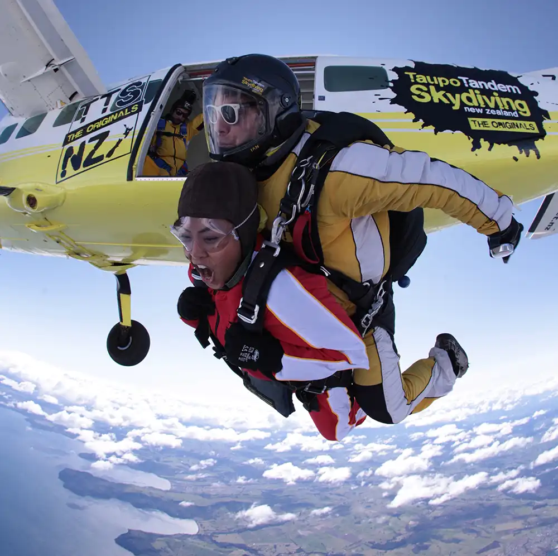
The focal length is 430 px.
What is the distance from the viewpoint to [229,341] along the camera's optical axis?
7.75 ft

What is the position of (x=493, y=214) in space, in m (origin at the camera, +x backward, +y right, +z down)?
(-2.49, 1.23, -0.36)

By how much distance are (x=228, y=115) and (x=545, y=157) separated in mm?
3619

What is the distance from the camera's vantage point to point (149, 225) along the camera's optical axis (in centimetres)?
514

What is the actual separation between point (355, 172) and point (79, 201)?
4103mm

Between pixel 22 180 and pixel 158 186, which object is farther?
pixel 22 180

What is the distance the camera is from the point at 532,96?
4.86m

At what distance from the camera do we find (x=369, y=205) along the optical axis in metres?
2.43

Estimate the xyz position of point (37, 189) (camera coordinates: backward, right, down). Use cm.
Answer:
(-537, -299, -110)

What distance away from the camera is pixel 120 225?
5266 millimetres

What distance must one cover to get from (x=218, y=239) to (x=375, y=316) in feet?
4.56

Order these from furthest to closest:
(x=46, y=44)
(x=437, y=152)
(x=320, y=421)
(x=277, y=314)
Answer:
1. (x=46, y=44)
2. (x=437, y=152)
3. (x=320, y=421)
4. (x=277, y=314)

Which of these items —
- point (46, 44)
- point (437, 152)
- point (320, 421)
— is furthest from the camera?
point (46, 44)

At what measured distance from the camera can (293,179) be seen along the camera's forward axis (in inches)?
92.0

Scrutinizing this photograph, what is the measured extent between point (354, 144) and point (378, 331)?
152cm

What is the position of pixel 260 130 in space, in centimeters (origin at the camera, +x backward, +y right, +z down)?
(-266, -11, -91)

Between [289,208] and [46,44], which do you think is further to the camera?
[46,44]

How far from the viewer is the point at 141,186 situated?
489cm

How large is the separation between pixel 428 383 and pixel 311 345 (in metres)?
1.79

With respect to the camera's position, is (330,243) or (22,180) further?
(22,180)

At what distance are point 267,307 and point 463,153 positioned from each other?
3242mm

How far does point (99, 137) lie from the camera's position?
553cm

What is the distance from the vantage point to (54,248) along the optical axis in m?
6.25
